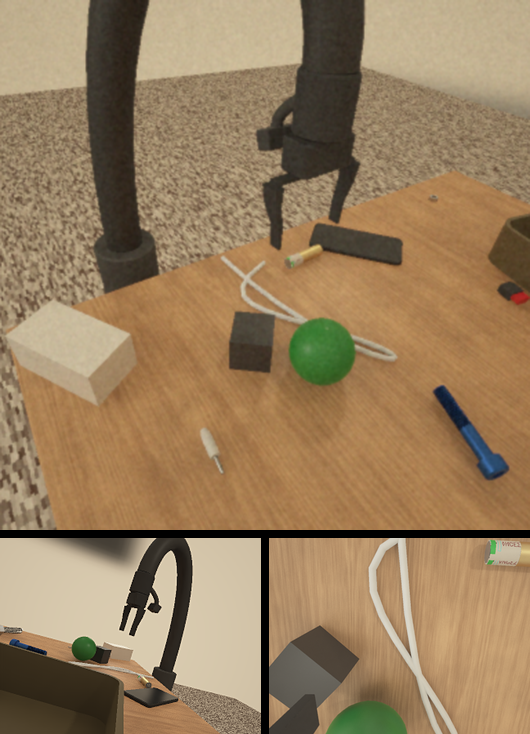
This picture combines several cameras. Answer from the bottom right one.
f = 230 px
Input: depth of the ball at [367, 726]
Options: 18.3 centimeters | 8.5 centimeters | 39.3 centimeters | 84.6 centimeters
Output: 18.3 centimeters
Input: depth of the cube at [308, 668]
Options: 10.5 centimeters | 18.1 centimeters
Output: 18.1 centimeters
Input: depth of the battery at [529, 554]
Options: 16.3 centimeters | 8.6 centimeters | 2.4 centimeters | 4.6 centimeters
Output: 16.3 centimeters
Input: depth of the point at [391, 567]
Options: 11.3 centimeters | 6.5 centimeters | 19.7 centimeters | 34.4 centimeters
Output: 19.7 centimeters
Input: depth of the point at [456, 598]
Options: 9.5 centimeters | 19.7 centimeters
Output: 19.7 centimeters
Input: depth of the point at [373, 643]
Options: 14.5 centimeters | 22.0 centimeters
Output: 22.0 centimeters
